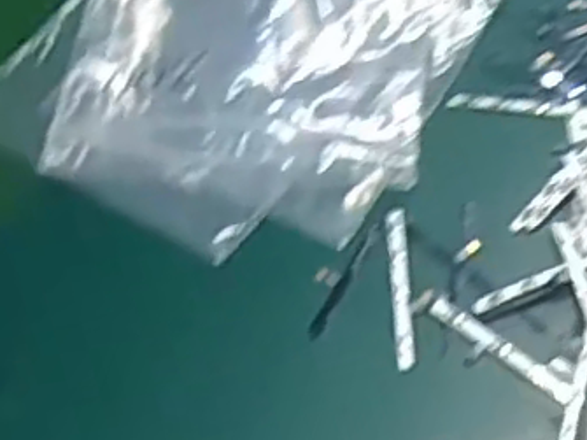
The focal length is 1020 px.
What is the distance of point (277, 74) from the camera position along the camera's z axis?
36.8 centimetres

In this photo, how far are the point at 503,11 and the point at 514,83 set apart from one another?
0.04m

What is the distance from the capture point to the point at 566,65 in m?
0.38

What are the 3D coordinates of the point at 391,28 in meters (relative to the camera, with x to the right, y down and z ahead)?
(0.037, -0.072, 0.386)

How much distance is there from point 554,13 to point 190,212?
0.16m

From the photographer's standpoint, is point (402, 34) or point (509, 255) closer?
point (509, 255)

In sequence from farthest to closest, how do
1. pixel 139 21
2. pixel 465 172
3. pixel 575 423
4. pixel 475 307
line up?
1. pixel 139 21
2. pixel 465 172
3. pixel 475 307
4. pixel 575 423

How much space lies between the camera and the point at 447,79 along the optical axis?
379 millimetres

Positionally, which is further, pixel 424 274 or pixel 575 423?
pixel 424 274

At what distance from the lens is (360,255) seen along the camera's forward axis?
1.119ft

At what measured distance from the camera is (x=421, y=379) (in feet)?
1.03

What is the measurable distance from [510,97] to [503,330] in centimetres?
9.8

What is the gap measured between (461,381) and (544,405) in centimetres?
2.7

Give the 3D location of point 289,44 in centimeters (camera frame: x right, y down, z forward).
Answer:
(-0.1, -6.4, 37.6)

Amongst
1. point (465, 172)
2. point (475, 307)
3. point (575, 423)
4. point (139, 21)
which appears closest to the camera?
point (575, 423)

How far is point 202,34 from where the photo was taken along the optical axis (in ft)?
1.29

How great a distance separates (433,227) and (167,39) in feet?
0.42

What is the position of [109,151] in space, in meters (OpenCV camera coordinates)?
(-0.064, -0.024, 0.370)

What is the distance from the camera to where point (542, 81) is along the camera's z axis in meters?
0.38

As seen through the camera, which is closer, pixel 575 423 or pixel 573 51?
pixel 575 423

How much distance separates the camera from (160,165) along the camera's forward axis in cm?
36.6

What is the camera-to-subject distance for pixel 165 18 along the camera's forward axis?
0.40 meters
